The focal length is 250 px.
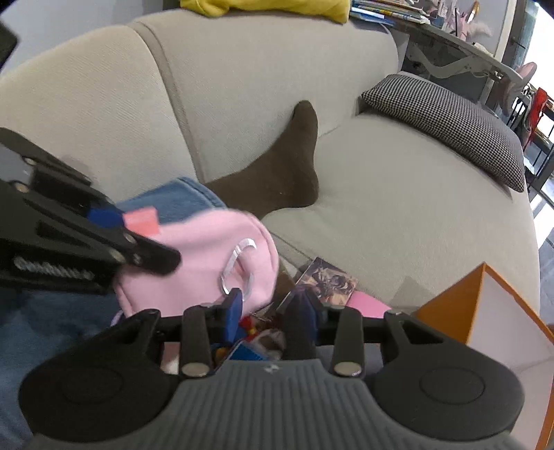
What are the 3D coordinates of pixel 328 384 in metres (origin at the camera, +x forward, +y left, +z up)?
(0.049, -0.013, -0.034)

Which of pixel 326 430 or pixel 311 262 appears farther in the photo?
pixel 311 262

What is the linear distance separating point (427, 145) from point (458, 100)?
0.201m

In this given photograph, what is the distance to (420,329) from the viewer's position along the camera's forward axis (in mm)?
70

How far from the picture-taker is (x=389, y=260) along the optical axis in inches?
11.70

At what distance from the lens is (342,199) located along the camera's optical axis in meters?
0.360

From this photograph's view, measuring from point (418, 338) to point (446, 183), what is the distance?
1.526 ft

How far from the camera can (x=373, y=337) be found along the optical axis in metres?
0.082

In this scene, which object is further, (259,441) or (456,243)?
(456,243)

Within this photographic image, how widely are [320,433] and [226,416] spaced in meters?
0.018

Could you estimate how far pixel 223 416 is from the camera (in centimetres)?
4.0

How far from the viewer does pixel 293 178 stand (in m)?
0.351

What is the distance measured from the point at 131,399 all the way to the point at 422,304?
309 millimetres

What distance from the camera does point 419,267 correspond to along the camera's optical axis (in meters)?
0.289

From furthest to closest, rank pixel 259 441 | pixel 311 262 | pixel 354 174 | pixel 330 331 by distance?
pixel 354 174 → pixel 311 262 → pixel 330 331 → pixel 259 441

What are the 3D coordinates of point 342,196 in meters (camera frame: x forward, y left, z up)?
(0.364, -0.109, 0.055)

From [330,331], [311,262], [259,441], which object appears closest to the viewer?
[259,441]

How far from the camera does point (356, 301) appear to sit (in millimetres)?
261

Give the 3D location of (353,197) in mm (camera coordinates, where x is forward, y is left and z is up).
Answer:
(363, -125, 54)

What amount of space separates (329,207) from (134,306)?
284 millimetres

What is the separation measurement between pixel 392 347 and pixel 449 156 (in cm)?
59.7

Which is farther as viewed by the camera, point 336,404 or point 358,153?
point 358,153

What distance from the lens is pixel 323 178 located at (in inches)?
15.28
